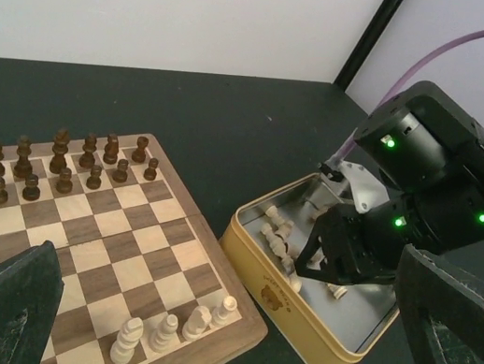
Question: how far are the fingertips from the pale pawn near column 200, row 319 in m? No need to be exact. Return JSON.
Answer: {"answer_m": 0.23}

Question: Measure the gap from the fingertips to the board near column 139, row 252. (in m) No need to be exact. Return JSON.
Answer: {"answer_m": 0.28}

